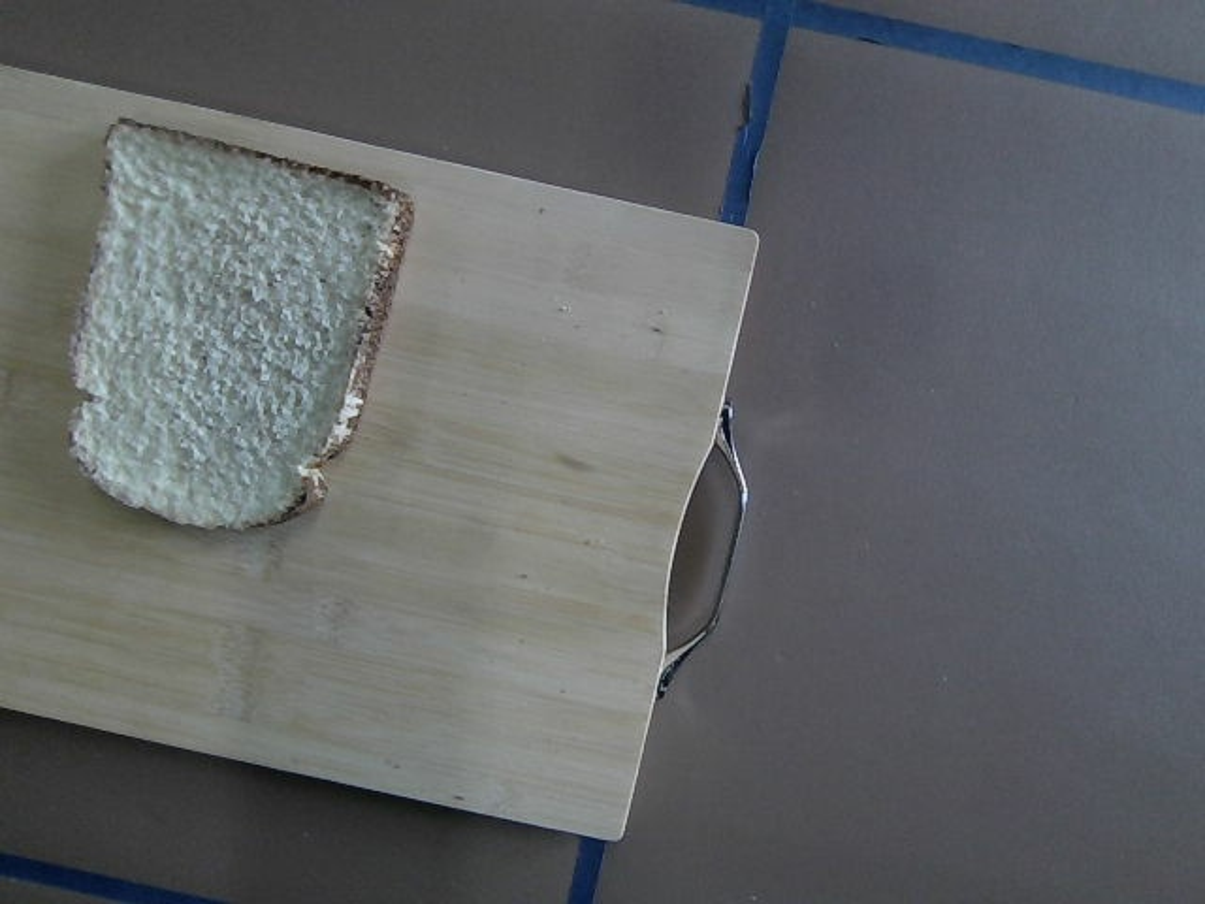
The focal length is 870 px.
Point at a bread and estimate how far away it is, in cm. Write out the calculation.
Position in the image: (240, 292)
Edges: (173, 521), (265, 155)
Apparent span = sqrt((265 - 173)^2 + (521 - 155)^2) = 377 px
Real span: about 14.0 cm
Depth = focal length * real span / apparent span = 870 * 14.0 / 377 = 32.3 cm
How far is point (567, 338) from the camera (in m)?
0.33
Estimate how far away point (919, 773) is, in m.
0.35
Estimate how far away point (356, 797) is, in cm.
34.9
